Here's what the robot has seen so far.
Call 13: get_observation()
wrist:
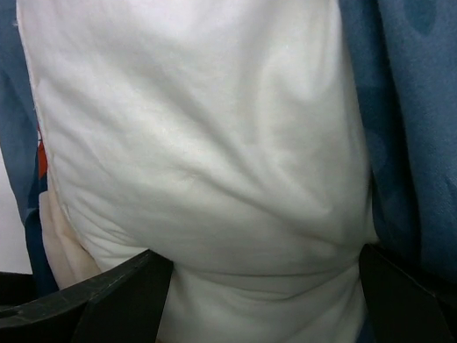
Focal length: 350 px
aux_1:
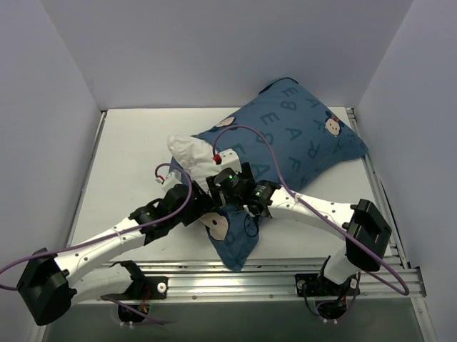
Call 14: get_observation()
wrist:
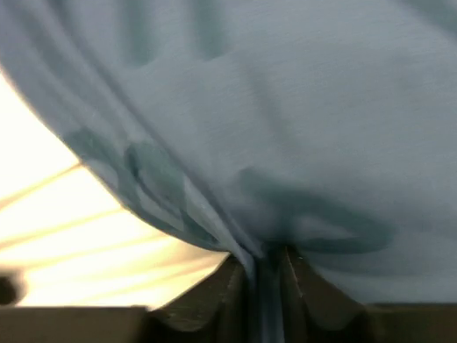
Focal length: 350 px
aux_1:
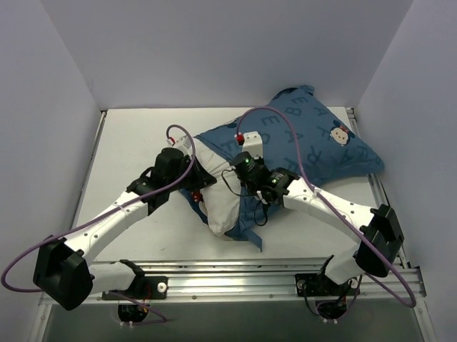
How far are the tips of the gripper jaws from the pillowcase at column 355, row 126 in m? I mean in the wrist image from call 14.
about 0.06 meters

